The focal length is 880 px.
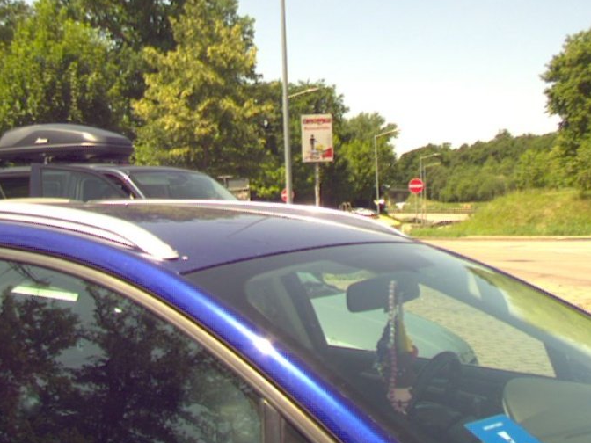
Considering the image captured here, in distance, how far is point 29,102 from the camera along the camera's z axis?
33.1 meters

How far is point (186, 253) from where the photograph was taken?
2.49 meters

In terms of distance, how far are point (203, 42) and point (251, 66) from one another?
1614 mm

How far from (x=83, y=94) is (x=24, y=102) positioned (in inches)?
94.3

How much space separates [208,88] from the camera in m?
24.0

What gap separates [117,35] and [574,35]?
1370 inches

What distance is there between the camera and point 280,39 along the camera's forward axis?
2734 centimetres

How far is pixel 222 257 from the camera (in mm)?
2489

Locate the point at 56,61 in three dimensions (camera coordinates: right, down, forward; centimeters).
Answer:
(-937, -608, 3320)

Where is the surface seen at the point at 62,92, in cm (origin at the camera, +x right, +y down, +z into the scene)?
(-999, -539, 3645)

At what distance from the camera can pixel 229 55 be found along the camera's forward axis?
24.0 metres

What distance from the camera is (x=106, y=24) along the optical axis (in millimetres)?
70598

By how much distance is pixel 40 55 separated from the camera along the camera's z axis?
1333 inches

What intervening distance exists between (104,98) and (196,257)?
1322 inches

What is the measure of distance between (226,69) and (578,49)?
30.6 meters

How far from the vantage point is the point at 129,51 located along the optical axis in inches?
2889

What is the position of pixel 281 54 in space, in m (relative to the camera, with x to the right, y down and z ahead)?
(-0.50, -4.99, 27.25)
